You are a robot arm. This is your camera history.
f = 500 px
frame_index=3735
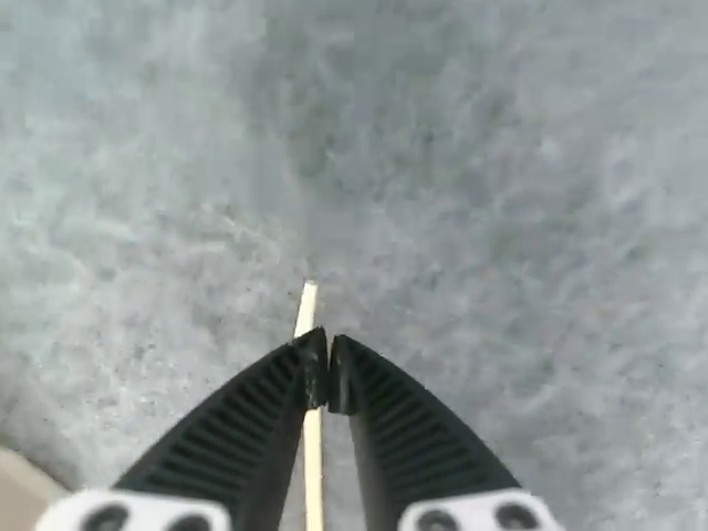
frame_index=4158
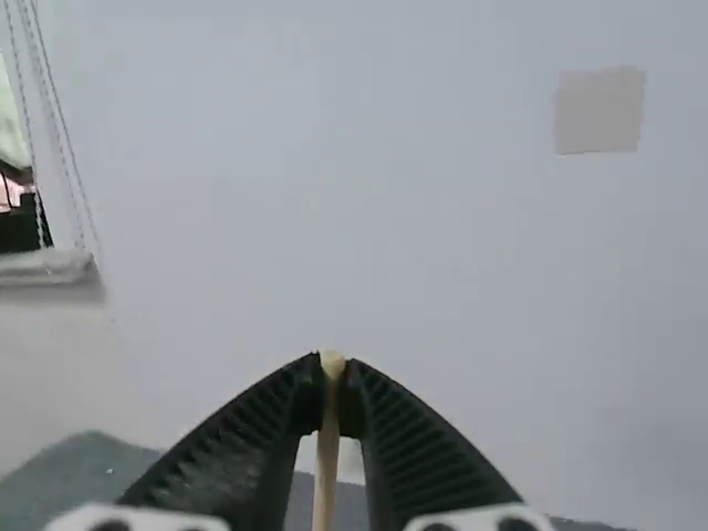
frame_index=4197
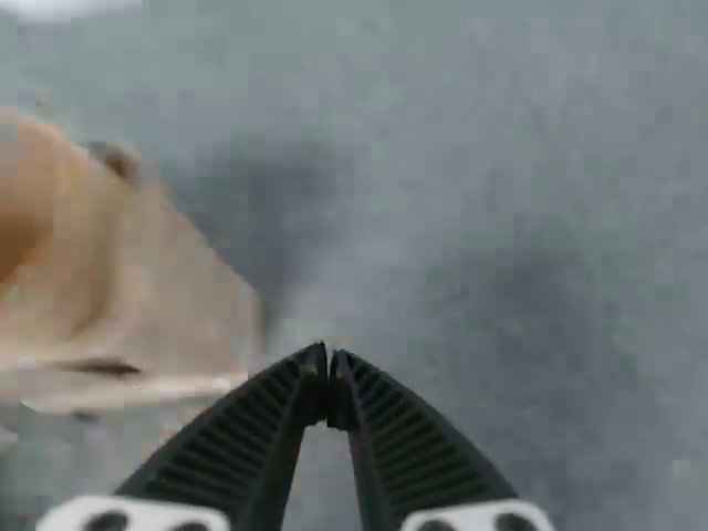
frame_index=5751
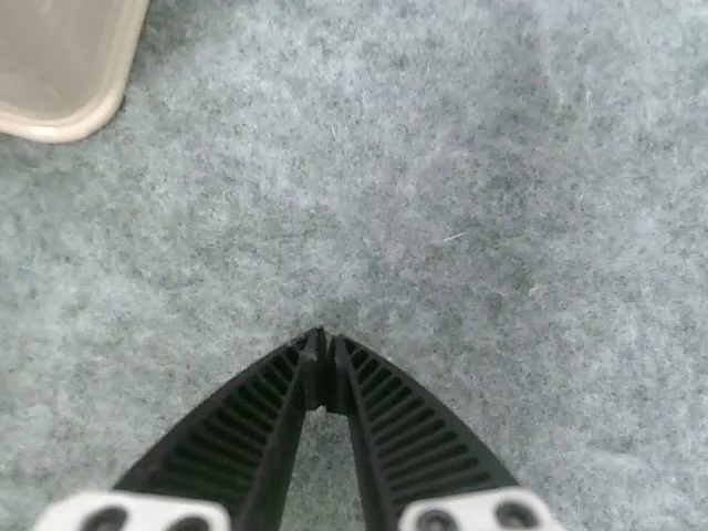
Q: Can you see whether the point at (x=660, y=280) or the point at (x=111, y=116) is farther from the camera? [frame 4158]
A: Looks like the point at (x=111, y=116).
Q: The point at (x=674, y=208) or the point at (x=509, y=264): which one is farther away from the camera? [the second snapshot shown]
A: It's the point at (x=509, y=264).
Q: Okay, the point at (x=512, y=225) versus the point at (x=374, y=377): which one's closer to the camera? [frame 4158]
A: Going with the point at (x=374, y=377).
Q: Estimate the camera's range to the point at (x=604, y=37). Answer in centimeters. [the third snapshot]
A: The camera is 34.3 centimeters from the point at (x=604, y=37).
